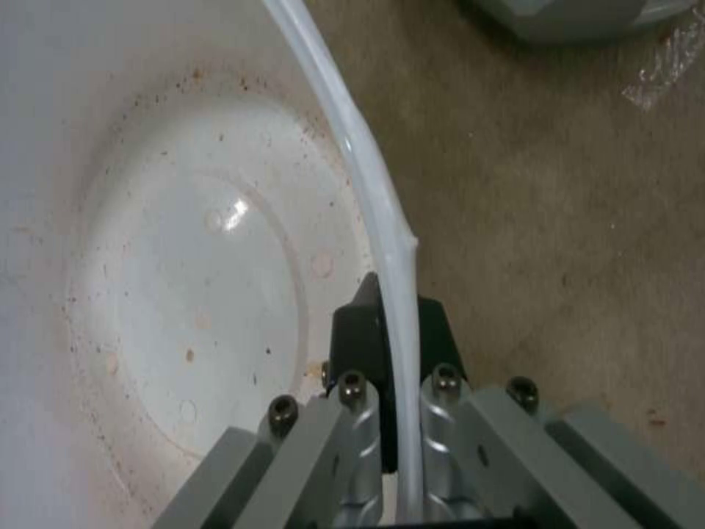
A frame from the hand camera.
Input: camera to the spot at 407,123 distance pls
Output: about 62.9 centimetres
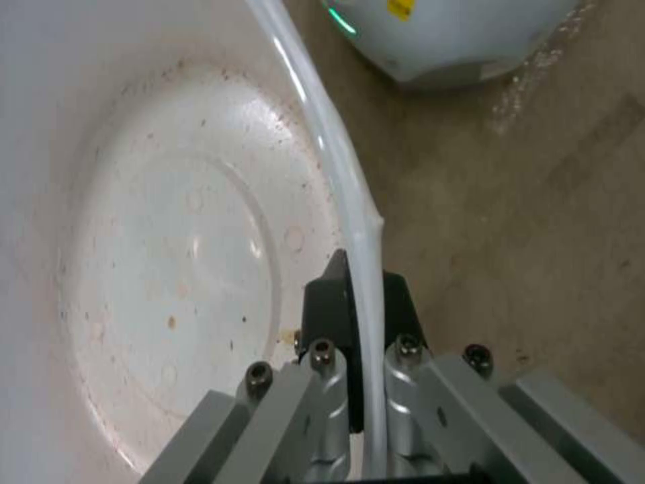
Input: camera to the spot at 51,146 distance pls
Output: about 18.0 centimetres
